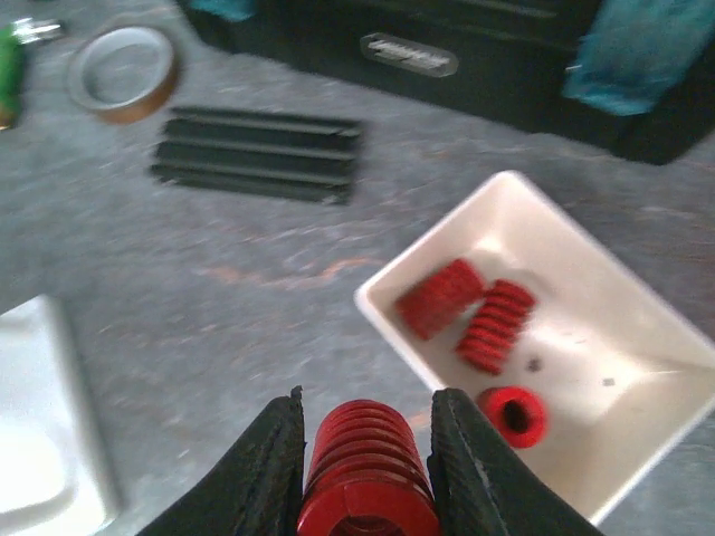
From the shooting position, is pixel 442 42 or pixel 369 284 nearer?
pixel 369 284

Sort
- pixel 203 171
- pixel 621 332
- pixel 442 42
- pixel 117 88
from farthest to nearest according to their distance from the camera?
pixel 117 88 > pixel 203 171 > pixel 442 42 > pixel 621 332

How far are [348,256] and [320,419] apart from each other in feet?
0.36

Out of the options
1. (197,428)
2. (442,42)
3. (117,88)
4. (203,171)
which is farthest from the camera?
(117,88)

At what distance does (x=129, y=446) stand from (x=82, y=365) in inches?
2.63

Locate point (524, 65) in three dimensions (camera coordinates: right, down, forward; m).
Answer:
(0.103, -0.122, 0.255)

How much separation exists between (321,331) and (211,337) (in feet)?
0.25

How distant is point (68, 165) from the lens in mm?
360

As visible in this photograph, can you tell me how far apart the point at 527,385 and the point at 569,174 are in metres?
0.15

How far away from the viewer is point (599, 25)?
208 millimetres

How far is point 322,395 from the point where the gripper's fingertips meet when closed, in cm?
19.4

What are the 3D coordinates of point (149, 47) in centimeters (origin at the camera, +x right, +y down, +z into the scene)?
(-17.6, -20.0, 38.8)

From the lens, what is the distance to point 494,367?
0.25m

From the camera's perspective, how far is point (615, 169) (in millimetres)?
308

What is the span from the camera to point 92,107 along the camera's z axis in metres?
0.36

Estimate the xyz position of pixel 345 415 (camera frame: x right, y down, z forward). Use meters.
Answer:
(-0.001, 0.039, 0.122)

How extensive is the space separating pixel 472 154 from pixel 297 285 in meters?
0.16

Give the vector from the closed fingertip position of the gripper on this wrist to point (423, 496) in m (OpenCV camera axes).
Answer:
(0.013, 0.007, -0.016)

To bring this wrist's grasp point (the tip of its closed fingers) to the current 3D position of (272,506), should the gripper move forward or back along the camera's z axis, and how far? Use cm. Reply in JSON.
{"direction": "back", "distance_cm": 2.5}

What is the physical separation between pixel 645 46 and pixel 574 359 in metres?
0.17

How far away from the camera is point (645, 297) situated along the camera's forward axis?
0.21 meters

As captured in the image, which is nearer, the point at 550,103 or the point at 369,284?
the point at 369,284

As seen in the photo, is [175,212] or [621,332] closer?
[621,332]

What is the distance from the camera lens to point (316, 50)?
1.060ft

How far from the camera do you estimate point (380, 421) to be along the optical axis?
116mm

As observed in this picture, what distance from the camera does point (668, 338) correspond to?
216mm

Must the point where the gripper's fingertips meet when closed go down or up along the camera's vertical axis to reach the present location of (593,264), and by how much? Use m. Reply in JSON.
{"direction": "up", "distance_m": 0.038}
